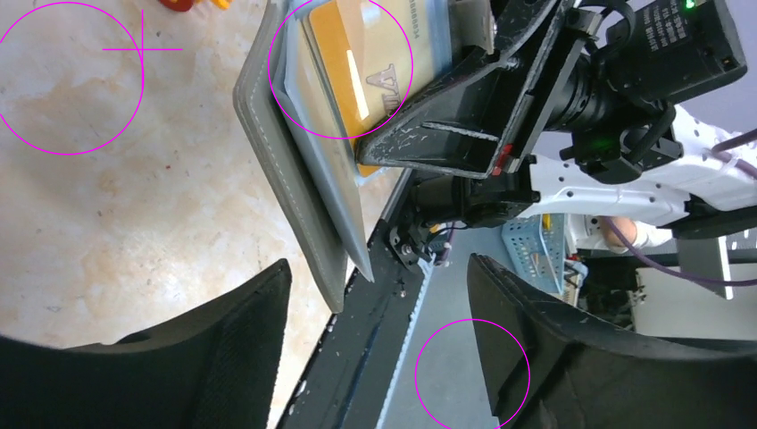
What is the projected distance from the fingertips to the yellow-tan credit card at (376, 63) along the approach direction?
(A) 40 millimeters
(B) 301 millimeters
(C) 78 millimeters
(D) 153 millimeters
(C)
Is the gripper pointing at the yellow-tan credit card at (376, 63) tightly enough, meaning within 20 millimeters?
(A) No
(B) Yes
(A)
